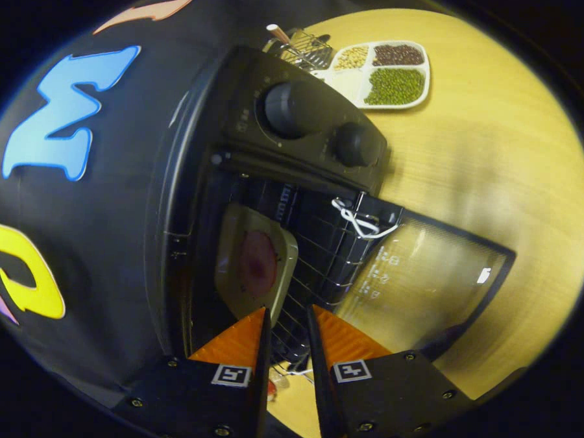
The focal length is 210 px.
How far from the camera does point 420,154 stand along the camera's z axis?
173 mm

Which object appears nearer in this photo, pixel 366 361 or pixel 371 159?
pixel 366 361

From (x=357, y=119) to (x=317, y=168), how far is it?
0.208ft

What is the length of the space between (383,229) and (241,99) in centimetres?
13.8

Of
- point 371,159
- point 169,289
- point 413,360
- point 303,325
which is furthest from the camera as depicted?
point 303,325

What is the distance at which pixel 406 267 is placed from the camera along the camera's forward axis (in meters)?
0.18

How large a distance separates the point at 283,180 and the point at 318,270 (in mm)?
108

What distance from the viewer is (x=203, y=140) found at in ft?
0.26

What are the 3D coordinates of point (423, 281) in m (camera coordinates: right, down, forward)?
(0.131, 0.069, 0.167)

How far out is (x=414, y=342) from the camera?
158 millimetres

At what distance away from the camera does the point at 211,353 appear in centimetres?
7.7

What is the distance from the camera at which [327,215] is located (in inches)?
7.29

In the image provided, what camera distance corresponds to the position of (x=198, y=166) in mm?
83

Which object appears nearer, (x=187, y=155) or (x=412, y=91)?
(x=187, y=155)

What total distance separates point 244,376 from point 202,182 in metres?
0.10

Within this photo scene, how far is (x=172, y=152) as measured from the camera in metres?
0.08

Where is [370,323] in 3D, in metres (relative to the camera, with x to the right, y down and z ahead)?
(0.094, 0.138, 0.203)

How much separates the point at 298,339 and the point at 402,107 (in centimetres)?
31.1

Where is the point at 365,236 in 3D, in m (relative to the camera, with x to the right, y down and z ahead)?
(0.056, 0.015, 0.149)

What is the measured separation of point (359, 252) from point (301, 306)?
96 mm

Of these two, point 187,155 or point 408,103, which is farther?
point 408,103

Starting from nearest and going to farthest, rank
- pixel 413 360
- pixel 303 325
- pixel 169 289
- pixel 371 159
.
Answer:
1. pixel 413 360
2. pixel 169 289
3. pixel 371 159
4. pixel 303 325

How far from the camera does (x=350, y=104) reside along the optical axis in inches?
5.13
